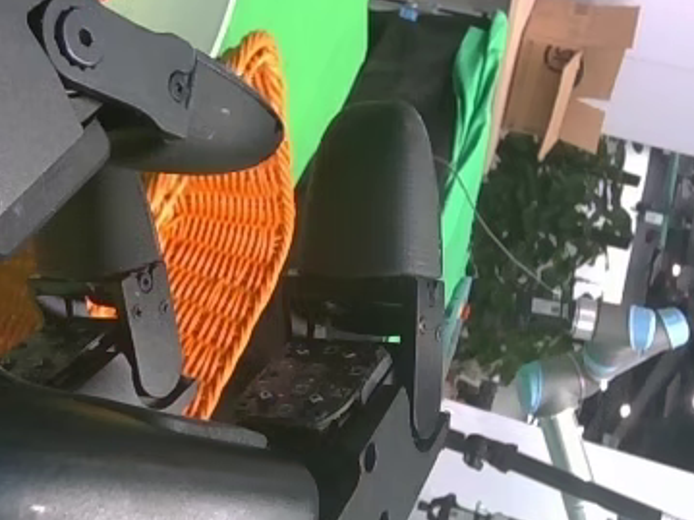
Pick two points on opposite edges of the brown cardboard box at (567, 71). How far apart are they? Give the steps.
True span ≈ 48.0 cm
Opposite edges: (543, 156), (588, 3)
Span in pixels = √((588 - 543)² + (156 - 3)²) = 159 px
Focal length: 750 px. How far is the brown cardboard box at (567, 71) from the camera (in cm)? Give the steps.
Distance = focal length · true span / span in pixels = 750 · 48.0 / 159 = 226.4 cm
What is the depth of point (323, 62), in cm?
73.6
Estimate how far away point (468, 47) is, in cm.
124.7
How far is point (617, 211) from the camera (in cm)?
453.0
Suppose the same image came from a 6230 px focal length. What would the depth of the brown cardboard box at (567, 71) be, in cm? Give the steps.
Distance = focal length · true span / span in pixels = 6230 · 48.0 / 159 = 1880.8 cm
